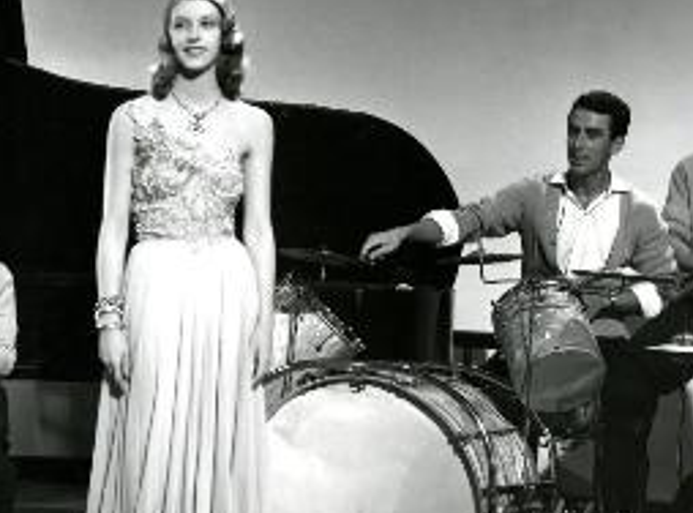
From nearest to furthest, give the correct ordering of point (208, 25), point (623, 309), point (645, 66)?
1. point (208, 25)
2. point (623, 309)
3. point (645, 66)

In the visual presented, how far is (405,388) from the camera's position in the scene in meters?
4.39

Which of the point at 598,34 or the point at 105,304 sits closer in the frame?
the point at 105,304

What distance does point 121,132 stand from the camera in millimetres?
4309

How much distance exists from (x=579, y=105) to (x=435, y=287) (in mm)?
711

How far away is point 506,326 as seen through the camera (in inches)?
170

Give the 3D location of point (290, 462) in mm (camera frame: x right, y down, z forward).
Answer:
(-133, 491, 4478)

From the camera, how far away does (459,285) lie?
747cm

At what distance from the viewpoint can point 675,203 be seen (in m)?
5.60

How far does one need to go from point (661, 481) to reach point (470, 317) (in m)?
0.97

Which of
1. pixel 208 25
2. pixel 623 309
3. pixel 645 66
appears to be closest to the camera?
pixel 208 25

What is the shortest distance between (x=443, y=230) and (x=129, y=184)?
1197mm

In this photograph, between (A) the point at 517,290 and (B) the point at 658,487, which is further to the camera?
(B) the point at 658,487

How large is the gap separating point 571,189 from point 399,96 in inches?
88.6

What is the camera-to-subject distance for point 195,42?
4212mm

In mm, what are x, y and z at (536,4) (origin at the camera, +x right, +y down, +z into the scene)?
(714, -955, 7249)

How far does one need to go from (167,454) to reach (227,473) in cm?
15

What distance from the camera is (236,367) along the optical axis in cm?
431

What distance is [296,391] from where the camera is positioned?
4507 mm

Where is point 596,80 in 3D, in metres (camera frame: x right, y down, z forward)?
(0.93, -0.66, 7.21)

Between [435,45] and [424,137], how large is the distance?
36 centimetres

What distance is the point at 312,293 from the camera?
16.3ft

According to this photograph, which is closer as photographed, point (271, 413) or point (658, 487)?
point (271, 413)
